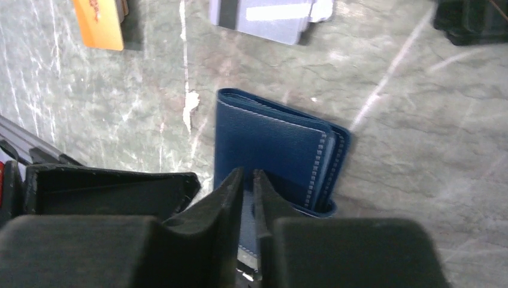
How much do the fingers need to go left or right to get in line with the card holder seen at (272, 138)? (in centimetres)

Right 1.3 centimetres

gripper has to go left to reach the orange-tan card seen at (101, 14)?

Yes

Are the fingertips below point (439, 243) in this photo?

No

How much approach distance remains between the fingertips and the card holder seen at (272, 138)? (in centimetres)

0.5 centimetres

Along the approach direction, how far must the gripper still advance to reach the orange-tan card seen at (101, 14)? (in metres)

0.106 metres

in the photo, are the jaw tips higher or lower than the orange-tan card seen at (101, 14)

Lower

